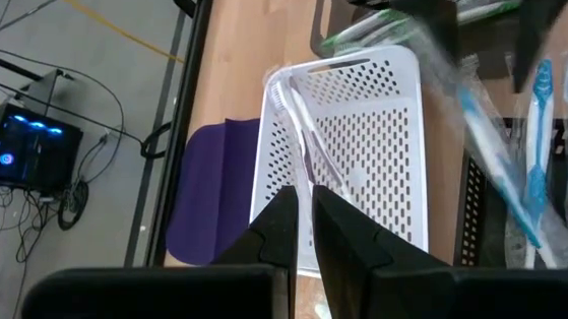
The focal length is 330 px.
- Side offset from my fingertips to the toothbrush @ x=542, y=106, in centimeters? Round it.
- I need to move sideways to line up with the toothbrush @ x=542, y=106, and the move is 18 centimeters right.
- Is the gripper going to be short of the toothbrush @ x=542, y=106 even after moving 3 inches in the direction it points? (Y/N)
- Y.
